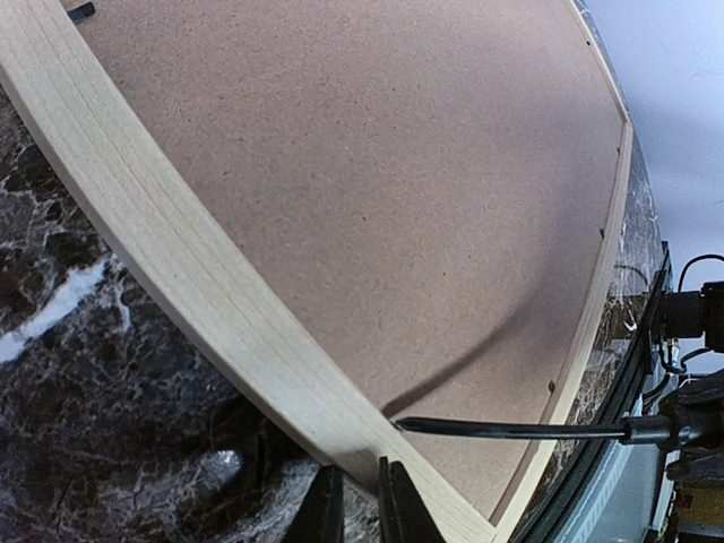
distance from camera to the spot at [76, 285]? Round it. 3 in
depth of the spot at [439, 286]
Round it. 5 in
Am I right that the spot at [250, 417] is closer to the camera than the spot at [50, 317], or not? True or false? False
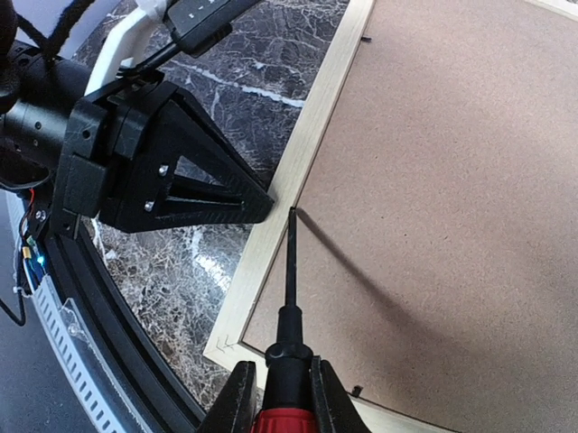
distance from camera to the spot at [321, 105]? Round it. 7 in
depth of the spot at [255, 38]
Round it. 10 in
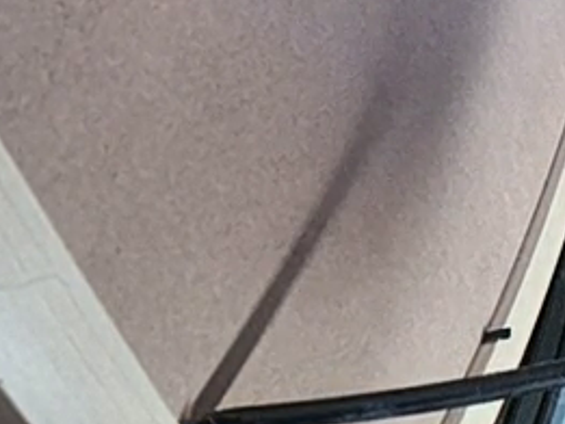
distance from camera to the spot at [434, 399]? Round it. 4 in
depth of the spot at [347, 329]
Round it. 6 in
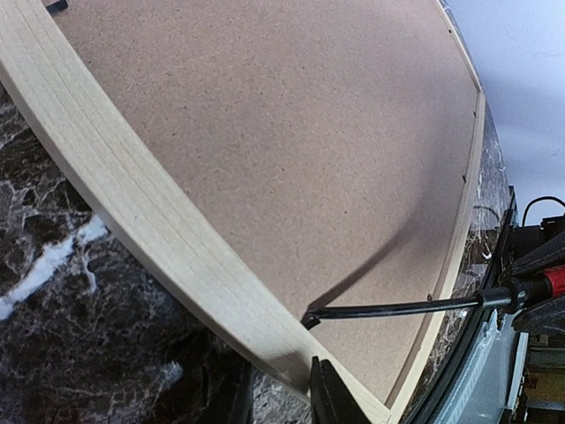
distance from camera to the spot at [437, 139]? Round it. 8 in
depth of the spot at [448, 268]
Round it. 7 in
